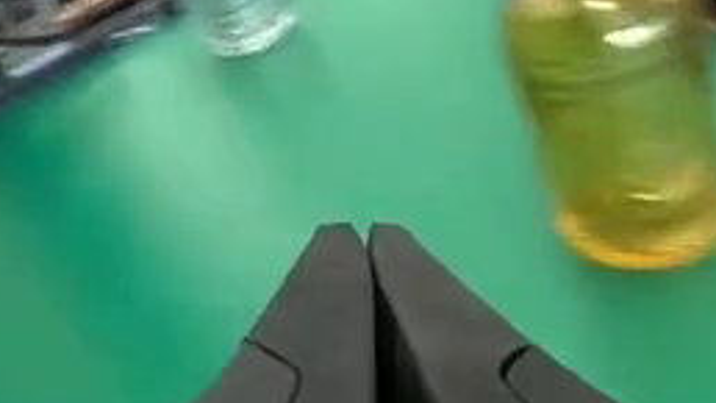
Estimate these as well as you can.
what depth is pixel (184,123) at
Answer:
53.7 cm.
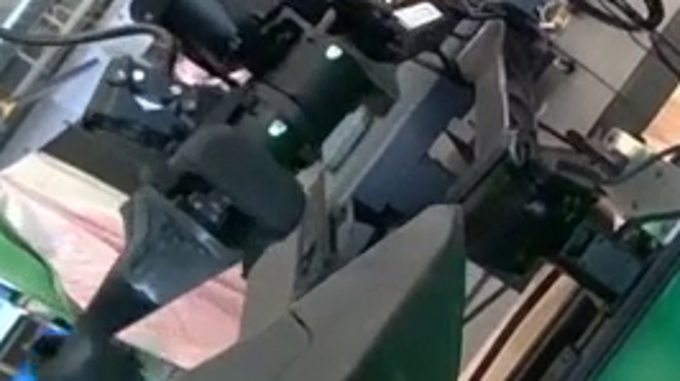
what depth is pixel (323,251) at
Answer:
108.1 cm.
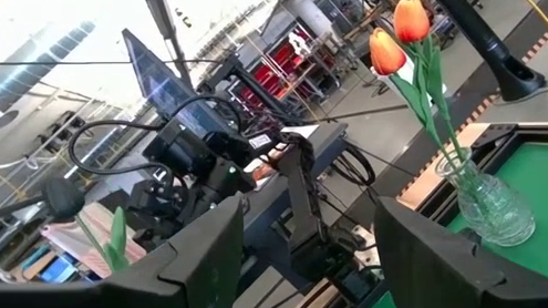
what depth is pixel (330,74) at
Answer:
493.6 cm.
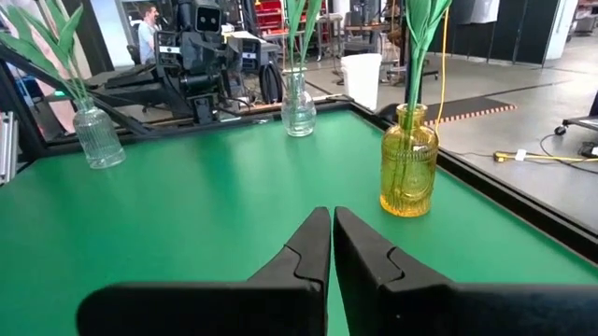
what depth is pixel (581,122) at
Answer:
256.0 cm.
